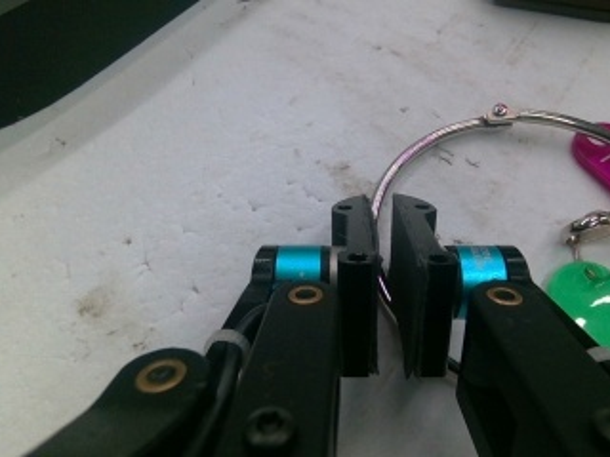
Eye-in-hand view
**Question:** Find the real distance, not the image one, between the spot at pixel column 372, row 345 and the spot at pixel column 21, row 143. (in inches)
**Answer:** 5

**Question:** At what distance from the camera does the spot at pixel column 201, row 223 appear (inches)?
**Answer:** 5

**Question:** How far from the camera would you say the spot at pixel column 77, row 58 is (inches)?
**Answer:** 6

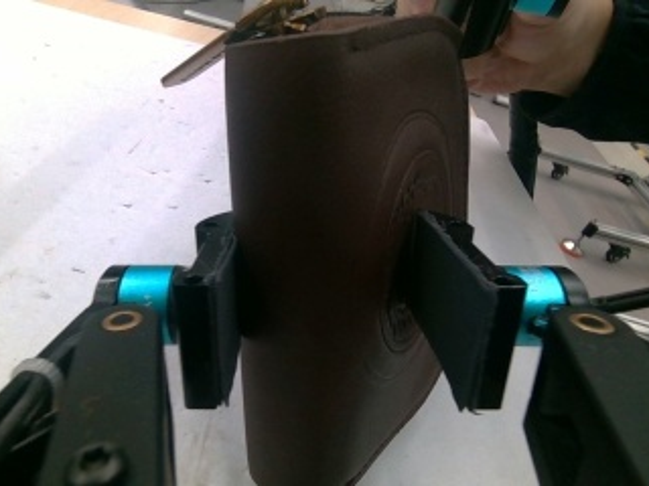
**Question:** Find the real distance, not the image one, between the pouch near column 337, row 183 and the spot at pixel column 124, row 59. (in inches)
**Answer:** 11

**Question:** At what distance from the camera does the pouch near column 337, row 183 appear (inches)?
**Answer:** 3

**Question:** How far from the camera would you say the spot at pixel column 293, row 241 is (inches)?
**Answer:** 3

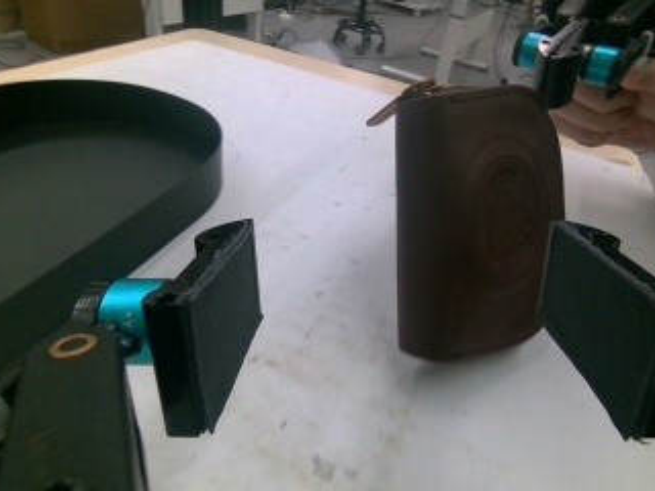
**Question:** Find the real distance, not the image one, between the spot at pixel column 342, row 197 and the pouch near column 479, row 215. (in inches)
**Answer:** 5

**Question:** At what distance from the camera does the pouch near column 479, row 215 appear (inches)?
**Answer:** 7

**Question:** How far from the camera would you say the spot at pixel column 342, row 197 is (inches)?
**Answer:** 11

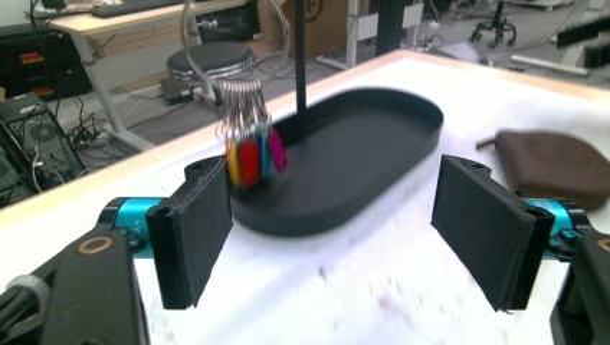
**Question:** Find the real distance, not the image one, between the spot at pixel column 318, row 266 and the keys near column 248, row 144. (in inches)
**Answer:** 5

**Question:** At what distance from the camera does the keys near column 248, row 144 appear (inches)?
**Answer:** 12

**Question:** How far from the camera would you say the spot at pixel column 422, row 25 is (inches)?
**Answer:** 128

